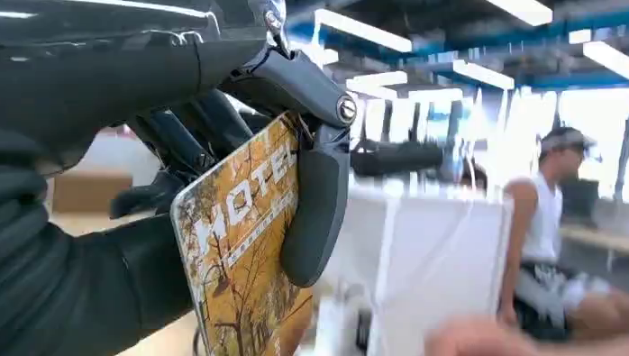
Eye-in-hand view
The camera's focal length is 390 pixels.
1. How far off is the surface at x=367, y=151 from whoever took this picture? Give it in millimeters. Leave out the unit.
464
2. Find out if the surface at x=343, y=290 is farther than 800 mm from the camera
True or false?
false
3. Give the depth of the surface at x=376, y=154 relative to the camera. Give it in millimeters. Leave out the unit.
457
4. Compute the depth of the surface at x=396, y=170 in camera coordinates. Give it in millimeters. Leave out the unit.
469
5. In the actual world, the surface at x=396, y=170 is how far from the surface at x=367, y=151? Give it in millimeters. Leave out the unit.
43
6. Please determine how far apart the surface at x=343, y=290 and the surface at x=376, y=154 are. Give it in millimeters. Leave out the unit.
172
